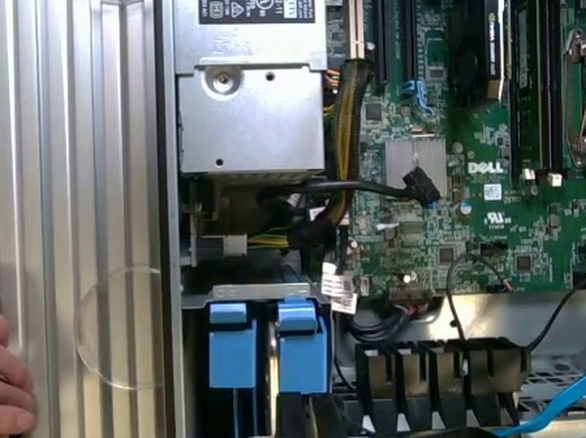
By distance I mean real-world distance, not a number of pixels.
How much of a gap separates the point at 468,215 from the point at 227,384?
23.2cm

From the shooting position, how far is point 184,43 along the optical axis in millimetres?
217

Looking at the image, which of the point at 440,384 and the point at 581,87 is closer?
the point at 440,384

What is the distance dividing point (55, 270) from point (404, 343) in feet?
0.852

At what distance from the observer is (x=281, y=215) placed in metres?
0.368

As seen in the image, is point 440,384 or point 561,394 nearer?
point 561,394

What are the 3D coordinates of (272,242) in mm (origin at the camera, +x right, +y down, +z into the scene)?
(-12, 14, 299)

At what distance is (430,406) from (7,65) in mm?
380

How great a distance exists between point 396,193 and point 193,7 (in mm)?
151

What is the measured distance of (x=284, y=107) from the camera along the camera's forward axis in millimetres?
223

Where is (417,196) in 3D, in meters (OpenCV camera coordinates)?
(0.074, -0.013, 0.312)

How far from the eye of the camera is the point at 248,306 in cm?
23.7

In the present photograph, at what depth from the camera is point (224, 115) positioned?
221mm

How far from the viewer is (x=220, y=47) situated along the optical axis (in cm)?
21.9

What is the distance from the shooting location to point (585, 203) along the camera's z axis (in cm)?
39.2

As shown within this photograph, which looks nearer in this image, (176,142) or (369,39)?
(176,142)

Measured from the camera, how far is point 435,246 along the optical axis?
0.382 m
